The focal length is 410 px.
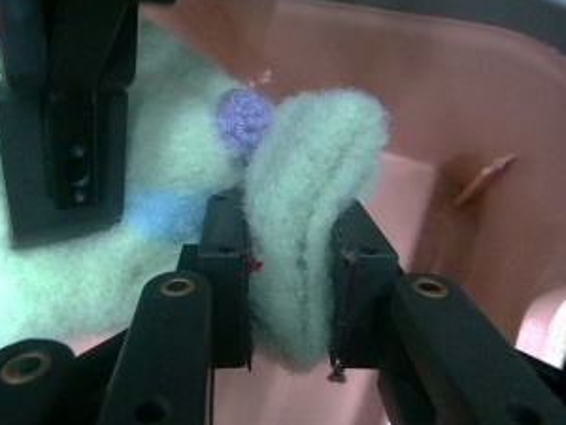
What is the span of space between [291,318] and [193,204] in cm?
3.4

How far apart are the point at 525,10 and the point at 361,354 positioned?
7.8 cm

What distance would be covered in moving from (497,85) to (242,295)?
0.084 metres

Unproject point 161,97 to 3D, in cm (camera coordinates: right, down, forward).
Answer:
(-3.4, -3.2, 11.0)

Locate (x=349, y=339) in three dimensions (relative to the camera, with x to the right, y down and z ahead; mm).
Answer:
(13, 25, 82)

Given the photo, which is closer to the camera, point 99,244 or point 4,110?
point 4,110

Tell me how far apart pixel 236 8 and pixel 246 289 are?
86 mm

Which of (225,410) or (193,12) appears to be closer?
(193,12)

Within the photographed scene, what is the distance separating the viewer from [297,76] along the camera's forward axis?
5.58 inches

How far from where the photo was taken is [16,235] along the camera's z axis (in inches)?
3.18

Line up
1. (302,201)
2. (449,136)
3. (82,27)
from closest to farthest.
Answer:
1. (82,27)
2. (302,201)
3. (449,136)

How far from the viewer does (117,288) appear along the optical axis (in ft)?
0.303

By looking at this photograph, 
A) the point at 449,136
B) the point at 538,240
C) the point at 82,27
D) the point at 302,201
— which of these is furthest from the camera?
the point at 449,136

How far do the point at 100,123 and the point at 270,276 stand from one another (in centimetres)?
4.8

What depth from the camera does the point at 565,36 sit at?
0.088 m

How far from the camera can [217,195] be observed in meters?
0.098

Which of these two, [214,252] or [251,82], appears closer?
[214,252]

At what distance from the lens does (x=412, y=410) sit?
68 millimetres

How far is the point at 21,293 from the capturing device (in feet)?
0.287

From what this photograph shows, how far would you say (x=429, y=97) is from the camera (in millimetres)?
127

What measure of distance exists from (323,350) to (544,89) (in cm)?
7.8

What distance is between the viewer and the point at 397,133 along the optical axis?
6.03 inches

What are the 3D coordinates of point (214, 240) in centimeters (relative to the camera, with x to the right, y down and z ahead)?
(-1.4, 0.6, 7.9)
